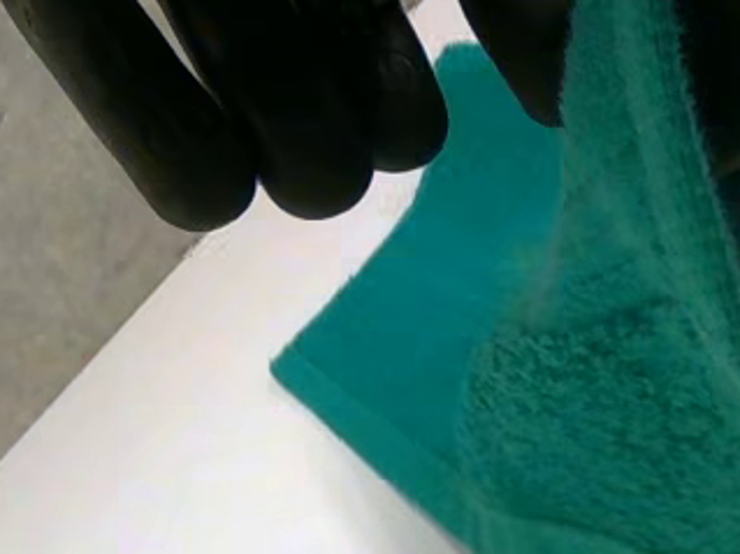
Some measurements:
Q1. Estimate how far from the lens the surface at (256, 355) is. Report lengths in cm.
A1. 47.6 cm

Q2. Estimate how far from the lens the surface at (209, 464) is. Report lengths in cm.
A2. 43.4 cm

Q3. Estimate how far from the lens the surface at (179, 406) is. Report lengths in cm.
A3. 49.7 cm

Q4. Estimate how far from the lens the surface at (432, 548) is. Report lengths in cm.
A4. 30.8 cm

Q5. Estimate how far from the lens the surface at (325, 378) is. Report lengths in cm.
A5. 40.9 cm

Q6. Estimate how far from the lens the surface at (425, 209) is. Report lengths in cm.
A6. 43.9 cm

